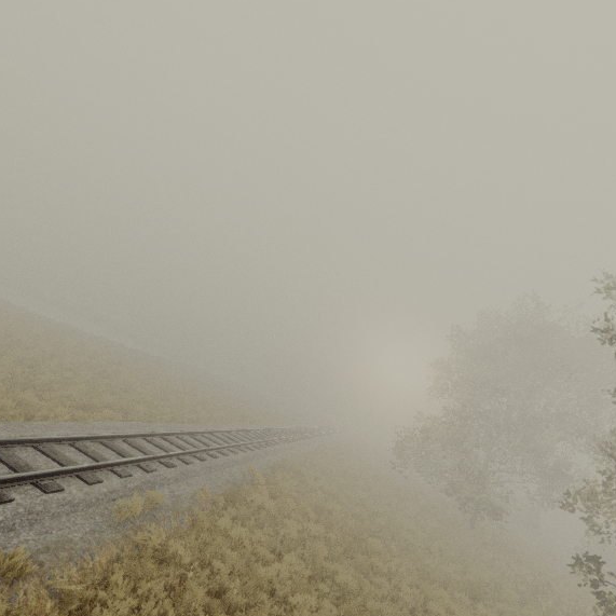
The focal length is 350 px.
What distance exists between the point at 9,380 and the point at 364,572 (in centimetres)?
1460

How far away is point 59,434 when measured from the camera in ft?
31.7

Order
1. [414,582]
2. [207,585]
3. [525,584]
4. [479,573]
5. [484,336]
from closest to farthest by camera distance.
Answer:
[207,585]
[414,582]
[479,573]
[525,584]
[484,336]

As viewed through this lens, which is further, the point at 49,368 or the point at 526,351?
the point at 526,351

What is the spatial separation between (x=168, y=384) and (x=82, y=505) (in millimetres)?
23747

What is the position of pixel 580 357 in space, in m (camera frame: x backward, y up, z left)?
(-24.13, -3.55, -18.81)

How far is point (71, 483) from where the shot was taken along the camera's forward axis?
24.4 ft

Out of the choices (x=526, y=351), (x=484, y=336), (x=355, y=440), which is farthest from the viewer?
(x=355, y=440)

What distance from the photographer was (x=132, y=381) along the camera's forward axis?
75.4 feet

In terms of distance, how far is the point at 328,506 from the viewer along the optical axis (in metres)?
14.9

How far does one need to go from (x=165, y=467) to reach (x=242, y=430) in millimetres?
10862

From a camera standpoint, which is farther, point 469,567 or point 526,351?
point 526,351

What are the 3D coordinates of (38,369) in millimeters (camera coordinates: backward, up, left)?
(-16015, -2995, 12836)

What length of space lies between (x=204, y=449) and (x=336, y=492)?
321 inches

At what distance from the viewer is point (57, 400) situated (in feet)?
43.7

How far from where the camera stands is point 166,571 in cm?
665

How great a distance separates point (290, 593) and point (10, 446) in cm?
727

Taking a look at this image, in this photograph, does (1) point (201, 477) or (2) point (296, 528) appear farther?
(1) point (201, 477)

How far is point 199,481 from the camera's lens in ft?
36.4

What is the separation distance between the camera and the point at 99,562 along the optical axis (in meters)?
6.06

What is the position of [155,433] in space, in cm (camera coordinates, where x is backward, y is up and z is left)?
(-1283, -483, 581)

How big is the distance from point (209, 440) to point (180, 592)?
10397mm

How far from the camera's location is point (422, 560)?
44.2 feet
